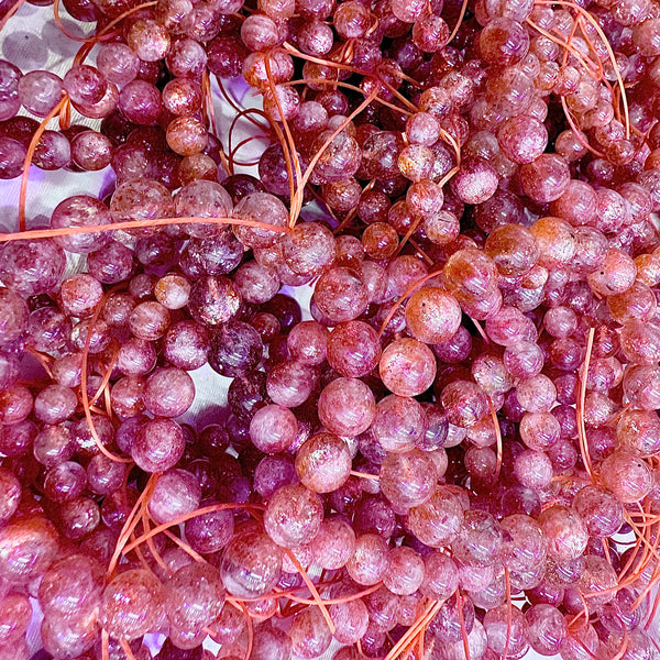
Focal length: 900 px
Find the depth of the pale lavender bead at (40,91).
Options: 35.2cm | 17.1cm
17.1cm
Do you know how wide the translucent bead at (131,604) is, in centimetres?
1.3cm.
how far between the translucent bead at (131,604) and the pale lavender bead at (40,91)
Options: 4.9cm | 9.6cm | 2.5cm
9.6cm
